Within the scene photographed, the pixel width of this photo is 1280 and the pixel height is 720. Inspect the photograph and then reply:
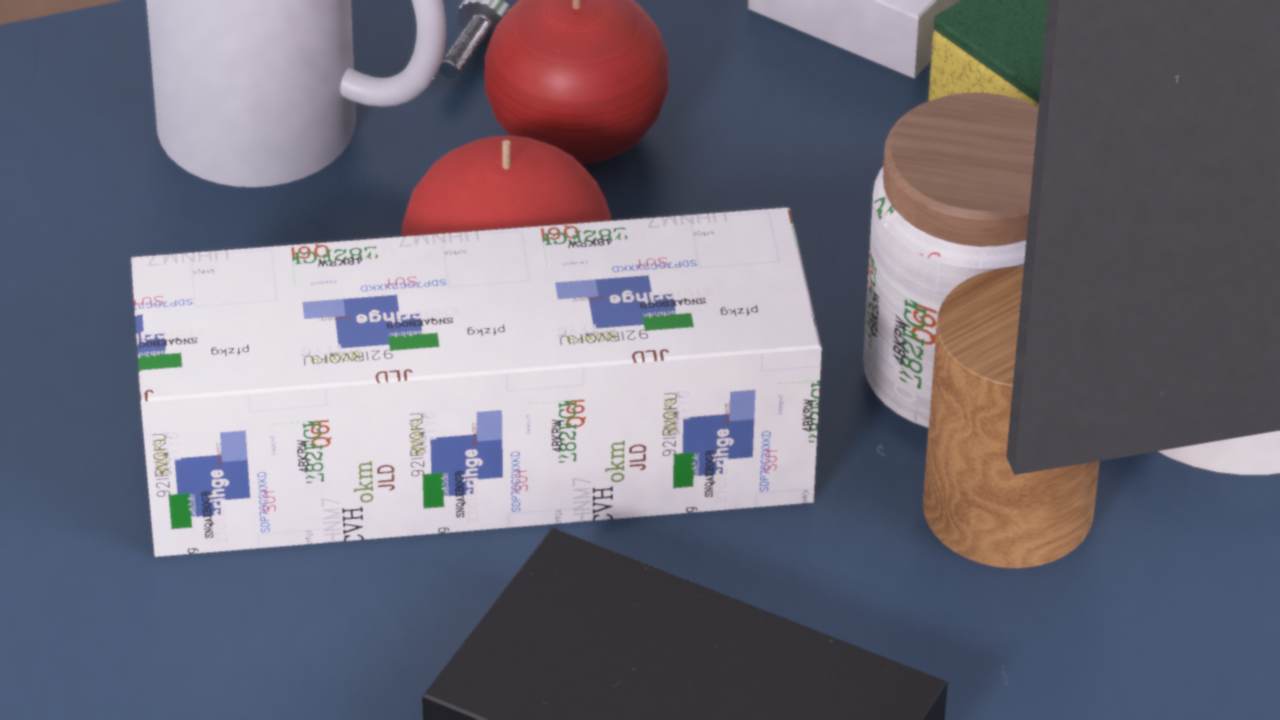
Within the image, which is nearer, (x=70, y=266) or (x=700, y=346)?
(x=700, y=346)

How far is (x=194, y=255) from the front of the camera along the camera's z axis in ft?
4.725

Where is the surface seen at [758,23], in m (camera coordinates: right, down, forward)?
(0.043, -0.121, 1.636)

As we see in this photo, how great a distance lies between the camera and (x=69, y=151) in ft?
5.189

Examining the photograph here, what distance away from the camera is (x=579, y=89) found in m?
1.539

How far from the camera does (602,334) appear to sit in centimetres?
141.6

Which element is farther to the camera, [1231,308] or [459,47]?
[459,47]

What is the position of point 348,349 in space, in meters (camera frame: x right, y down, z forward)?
(-0.090, -0.003, 1.409)

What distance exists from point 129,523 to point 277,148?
6.66 inches

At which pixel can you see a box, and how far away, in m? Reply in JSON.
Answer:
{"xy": [476, 380], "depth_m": 1.404}

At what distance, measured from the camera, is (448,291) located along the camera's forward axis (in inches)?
56.27

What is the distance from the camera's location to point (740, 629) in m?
1.380

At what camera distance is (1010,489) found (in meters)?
1.416

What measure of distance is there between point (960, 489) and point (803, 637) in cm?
8.2

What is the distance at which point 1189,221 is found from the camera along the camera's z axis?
1288 mm

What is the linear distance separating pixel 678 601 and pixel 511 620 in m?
0.051

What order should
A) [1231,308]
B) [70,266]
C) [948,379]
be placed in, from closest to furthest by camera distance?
[1231,308] → [948,379] → [70,266]

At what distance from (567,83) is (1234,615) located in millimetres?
295
